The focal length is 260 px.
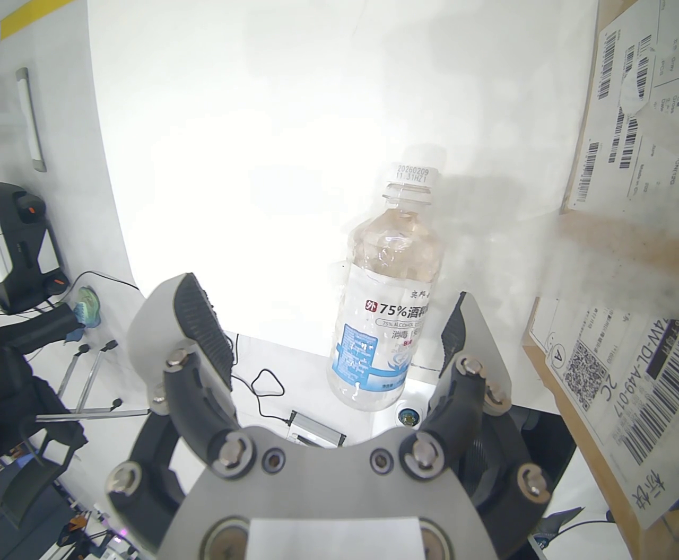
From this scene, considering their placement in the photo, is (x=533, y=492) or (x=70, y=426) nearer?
(x=533, y=492)

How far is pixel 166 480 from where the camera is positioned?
0.067 m

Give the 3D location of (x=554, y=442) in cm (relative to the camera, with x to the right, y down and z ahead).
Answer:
(53.0, 37.8, 55.4)

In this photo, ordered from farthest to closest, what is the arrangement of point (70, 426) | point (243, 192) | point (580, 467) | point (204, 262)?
point (70, 426), point (580, 467), point (204, 262), point (243, 192)

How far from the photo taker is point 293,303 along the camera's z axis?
260 millimetres

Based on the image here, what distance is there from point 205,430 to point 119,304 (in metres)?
1.739

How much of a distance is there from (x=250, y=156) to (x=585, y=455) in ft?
0.960

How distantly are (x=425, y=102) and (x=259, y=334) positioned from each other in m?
0.265

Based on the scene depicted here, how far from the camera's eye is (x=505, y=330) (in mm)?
203

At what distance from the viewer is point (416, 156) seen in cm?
17.8

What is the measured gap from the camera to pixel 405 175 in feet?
0.482

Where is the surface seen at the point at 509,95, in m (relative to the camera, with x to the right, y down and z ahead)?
(0.112, -0.117, 0.149)

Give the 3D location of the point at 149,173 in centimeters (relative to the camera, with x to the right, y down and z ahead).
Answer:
(-18.7, -11.3, 25.3)

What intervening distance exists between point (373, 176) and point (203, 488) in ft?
0.645

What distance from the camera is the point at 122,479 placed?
0.060 meters

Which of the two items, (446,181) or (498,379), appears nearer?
(498,379)

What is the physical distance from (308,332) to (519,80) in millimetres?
257

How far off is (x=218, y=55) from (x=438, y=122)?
0.180m

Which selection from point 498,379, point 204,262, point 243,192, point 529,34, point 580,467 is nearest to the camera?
point 498,379

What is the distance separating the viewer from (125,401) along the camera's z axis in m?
1.798

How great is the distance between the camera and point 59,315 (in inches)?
52.79

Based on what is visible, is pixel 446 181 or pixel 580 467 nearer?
pixel 446 181

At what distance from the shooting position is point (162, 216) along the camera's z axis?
270 millimetres
